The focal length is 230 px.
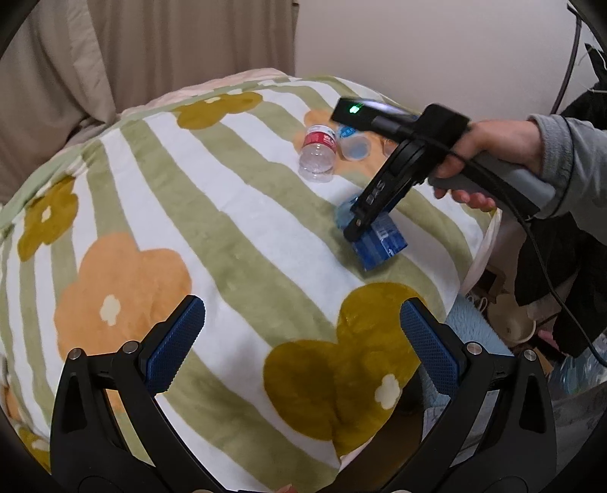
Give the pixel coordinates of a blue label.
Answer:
(347, 132)

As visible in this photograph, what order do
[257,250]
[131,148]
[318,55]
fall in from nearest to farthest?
[257,250]
[131,148]
[318,55]

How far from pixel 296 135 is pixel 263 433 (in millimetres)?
515

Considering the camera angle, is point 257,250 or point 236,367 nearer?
point 236,367

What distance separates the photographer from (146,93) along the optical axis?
2.252 ft

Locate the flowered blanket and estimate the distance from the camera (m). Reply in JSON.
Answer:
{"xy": [228, 235], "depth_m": 0.311}

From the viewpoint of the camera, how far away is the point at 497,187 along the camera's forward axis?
0.147 metres

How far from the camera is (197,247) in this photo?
295 millimetres

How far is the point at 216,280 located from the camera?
0.265 m

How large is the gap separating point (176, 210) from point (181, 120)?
306 mm

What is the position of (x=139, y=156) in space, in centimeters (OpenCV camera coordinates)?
(-37.5, -17.7, 41.9)

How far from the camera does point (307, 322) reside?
24.2 cm

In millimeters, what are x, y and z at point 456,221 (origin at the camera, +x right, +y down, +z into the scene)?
(281, -22, 362)

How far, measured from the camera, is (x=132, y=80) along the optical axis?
0.596 meters

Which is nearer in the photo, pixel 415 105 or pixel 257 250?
pixel 257 250

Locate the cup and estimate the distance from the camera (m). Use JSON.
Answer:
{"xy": [379, 239], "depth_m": 0.247}

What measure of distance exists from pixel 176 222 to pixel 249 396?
0.264 metres

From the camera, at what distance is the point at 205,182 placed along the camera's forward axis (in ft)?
1.260

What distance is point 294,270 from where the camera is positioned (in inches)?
11.14

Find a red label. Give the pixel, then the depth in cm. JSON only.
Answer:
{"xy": [320, 138], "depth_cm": 39.4}

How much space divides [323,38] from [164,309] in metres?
1.171
